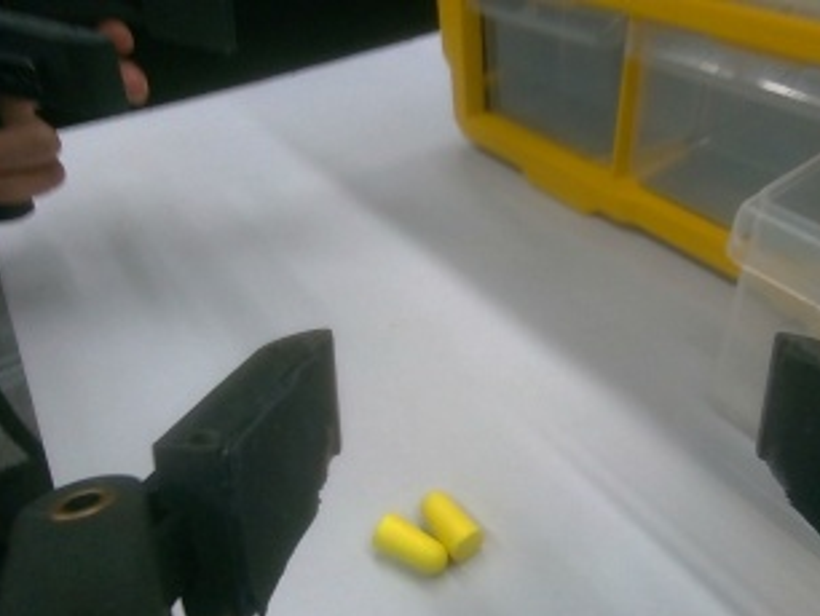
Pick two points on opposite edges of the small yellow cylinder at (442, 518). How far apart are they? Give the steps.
Physical span ≈ 2.4 cm
Opposite edges: (424, 500), (475, 551)
Span in the image = √((475 − 424)² + (551 − 500)²) = 72 px
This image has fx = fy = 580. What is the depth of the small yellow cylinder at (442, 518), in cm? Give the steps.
Depth = focal length × physical span / span in the image = 580 × 2.4 / 72 = 19.3 cm
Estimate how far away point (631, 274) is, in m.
0.30
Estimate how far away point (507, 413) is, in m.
0.23
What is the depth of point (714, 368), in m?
0.25
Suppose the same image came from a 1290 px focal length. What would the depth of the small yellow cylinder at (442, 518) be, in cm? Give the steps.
Depth = focal length × physical span / span in the image = 1290 × 2.4 / 72 = 43.0 cm
